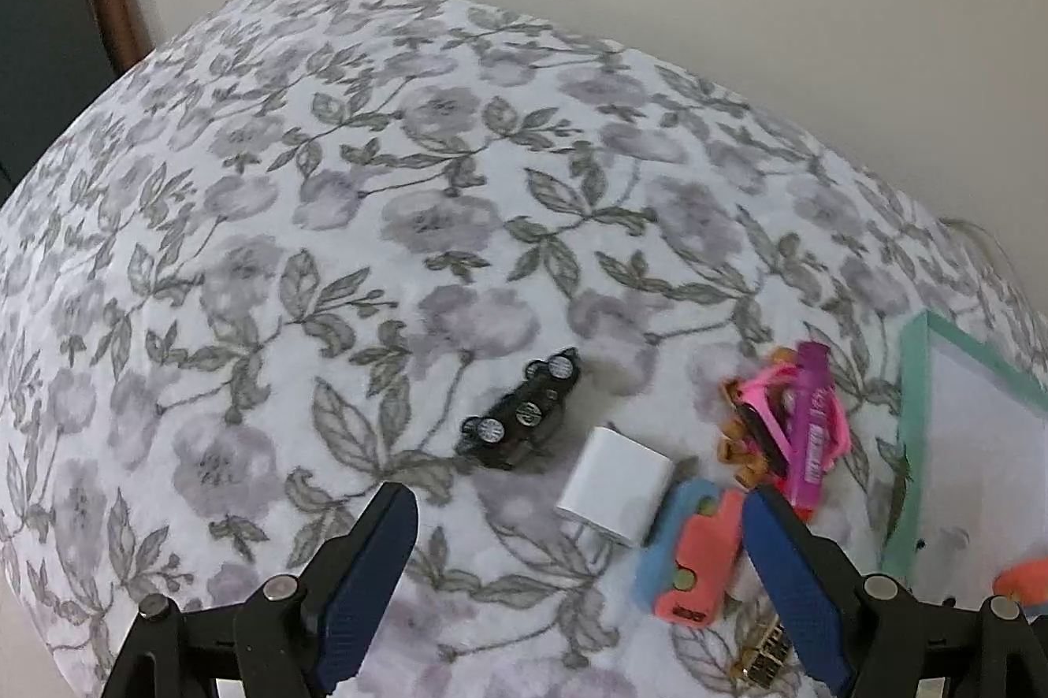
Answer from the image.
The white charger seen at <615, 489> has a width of 0.042 meters.
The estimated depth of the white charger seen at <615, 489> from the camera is 0.208 meters.
